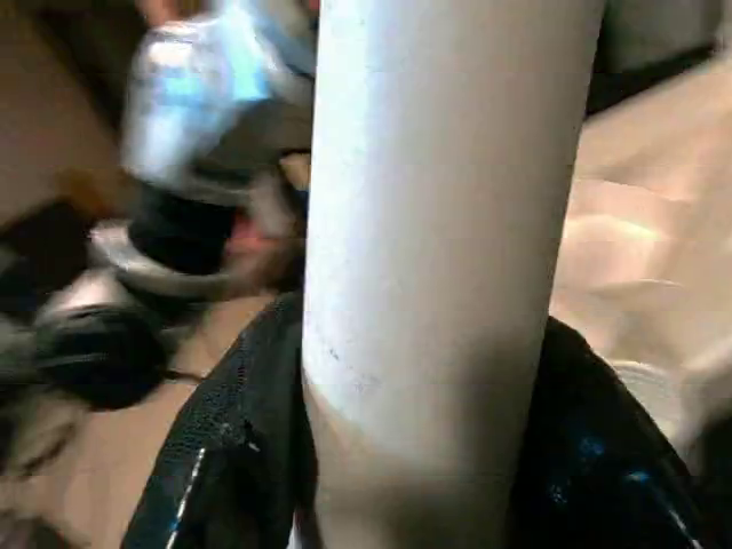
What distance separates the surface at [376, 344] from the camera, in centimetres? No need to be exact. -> 7 cm.
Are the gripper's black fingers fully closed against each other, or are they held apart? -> Held apart, around an object
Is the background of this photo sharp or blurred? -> Blurred
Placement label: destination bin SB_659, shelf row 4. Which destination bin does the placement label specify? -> The label specifies destination bin SB_659.
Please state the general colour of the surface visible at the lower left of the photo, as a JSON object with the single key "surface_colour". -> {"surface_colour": "beige"}
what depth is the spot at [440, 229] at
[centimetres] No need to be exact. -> 6 cm.
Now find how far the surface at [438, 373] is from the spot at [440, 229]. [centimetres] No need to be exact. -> 2 cm.
